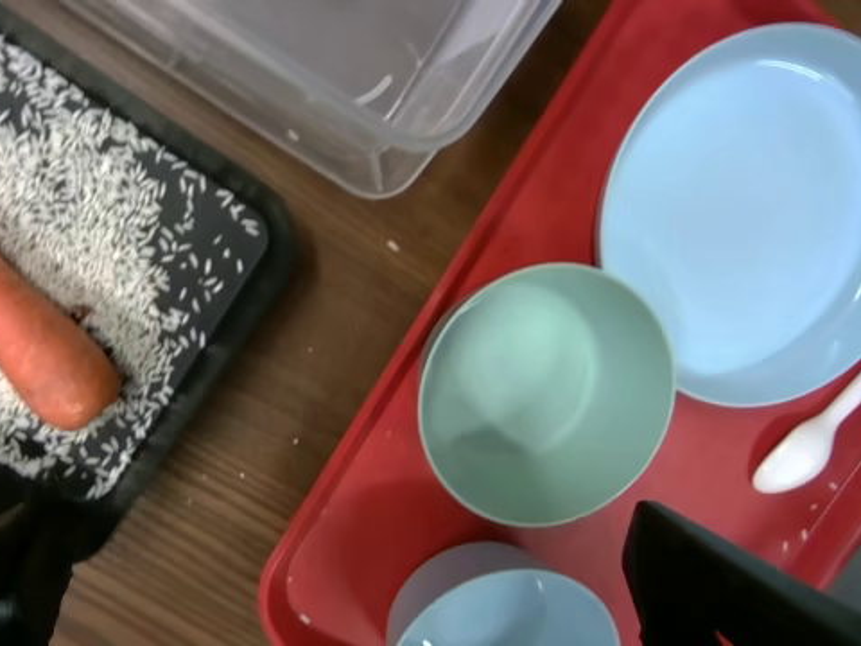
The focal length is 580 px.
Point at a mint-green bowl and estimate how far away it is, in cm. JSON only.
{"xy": [547, 375], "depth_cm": 29.8}
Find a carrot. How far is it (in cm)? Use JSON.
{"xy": [52, 361], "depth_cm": 23.2}
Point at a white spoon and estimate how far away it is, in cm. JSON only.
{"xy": [795, 463], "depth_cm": 32.5}
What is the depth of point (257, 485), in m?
0.29
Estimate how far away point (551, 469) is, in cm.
29.2
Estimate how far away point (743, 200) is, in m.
0.30
